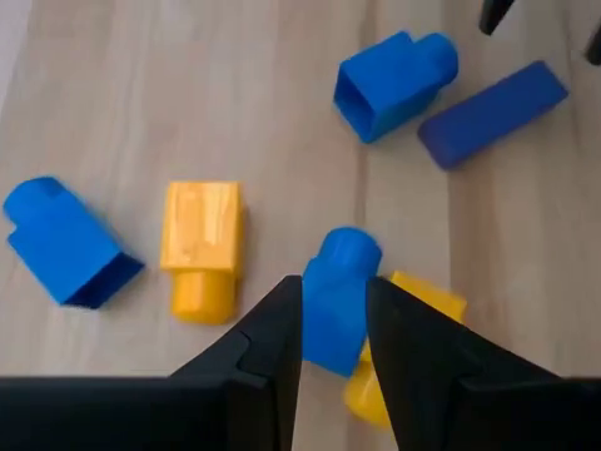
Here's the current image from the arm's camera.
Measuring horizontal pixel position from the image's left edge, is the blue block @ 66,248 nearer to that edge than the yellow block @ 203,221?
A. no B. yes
B.
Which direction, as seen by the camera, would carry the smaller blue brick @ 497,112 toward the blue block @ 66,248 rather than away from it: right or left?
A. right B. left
B.
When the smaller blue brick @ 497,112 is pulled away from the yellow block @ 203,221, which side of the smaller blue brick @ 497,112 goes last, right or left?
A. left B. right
A.
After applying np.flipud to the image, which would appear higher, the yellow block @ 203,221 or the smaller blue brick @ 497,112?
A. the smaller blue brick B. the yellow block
B.
